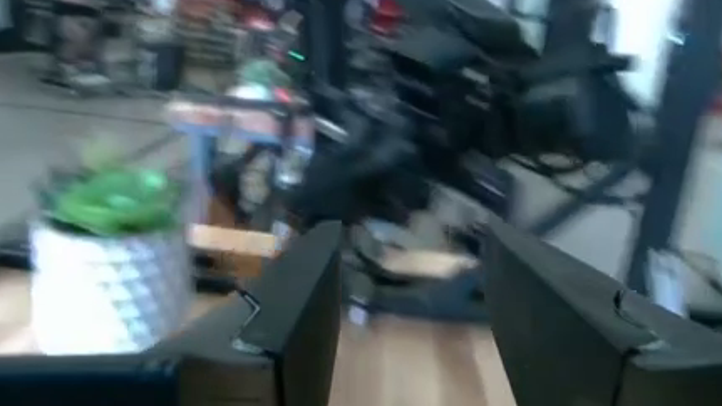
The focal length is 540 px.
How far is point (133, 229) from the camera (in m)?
0.453
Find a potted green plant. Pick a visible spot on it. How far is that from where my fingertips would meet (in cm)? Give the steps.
Where the fingertips would meet: pixel (422, 248), depth ≈ 11.0 cm
Potted green plant: pixel (113, 284), depth ≈ 45.1 cm
Ahead = object depth - fingertip depth = 45.1 - 11.0 = 34.1 cm
Right of the fingertips ≈ -22.7 cm
Down from the fingertips ≈ 9.0 cm
Straight-line distance = √(ahead² + right² + down²) = √(34.1² + (-22.7)² + 9.0²) = 41.9 cm
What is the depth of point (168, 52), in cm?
566.4
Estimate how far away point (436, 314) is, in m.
0.614
